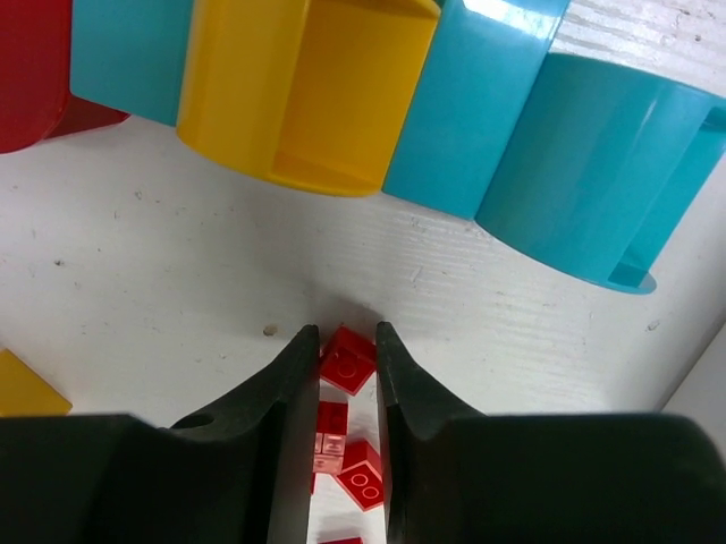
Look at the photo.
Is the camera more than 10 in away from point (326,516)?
no
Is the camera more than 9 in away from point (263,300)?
no
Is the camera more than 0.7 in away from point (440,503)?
yes
